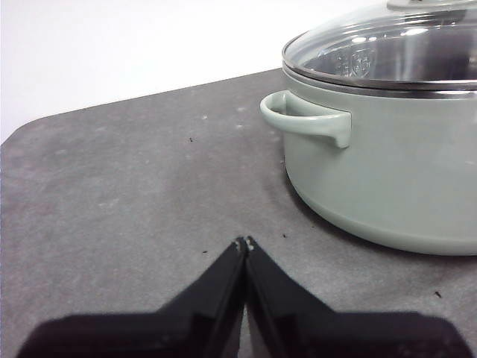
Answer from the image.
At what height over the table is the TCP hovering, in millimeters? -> 121 millimeters
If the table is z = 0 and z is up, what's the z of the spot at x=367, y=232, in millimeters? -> 24 millimeters
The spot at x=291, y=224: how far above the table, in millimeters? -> 0 millimeters
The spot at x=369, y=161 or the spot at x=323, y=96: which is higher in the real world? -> the spot at x=323, y=96
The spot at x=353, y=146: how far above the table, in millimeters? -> 99 millimeters
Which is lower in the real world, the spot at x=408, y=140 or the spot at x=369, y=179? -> the spot at x=369, y=179
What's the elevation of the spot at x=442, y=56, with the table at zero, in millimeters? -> 99 millimeters
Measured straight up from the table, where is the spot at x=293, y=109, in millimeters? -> 115 millimeters
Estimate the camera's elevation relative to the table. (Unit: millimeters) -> 215 millimeters
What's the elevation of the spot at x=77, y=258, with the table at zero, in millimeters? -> 0 millimeters
